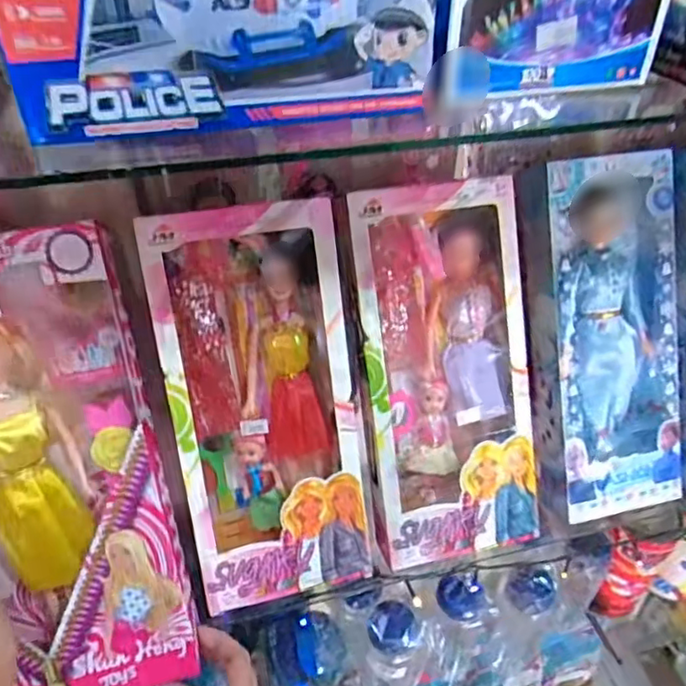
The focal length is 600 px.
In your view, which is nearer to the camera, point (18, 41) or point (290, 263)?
point (18, 41)

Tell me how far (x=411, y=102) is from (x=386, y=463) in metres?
0.300

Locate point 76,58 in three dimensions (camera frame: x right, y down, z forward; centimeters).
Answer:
(-11.0, -11.7, 24.9)

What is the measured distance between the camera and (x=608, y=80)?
1.069ft

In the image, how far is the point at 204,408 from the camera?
474 mm

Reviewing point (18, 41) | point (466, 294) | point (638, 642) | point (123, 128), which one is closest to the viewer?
point (18, 41)

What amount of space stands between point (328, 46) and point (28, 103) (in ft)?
0.430

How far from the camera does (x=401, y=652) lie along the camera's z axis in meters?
0.678

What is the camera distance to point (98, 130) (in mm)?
268

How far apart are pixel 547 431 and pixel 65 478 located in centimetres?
41.6

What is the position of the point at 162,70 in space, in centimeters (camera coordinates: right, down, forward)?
(-7.8, -11.7, 26.0)

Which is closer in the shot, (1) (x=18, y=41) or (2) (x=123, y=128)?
(1) (x=18, y=41)

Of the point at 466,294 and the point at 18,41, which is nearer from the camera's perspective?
the point at 18,41

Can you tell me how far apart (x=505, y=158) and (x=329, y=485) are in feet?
1.094

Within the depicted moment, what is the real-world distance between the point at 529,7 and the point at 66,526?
0.443 m

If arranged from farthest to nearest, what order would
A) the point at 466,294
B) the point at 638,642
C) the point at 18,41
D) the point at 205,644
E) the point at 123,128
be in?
the point at 638,642, the point at 466,294, the point at 205,644, the point at 123,128, the point at 18,41

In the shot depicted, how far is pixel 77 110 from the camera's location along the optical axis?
26.1 cm

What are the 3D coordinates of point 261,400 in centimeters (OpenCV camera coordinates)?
(-6.8, 4.8, 49.8)

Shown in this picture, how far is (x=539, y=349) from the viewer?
55.5cm

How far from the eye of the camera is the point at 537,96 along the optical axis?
1.062ft

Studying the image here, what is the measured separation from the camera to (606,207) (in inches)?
20.76

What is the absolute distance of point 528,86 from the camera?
31.9cm

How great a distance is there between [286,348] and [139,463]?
13.9 cm
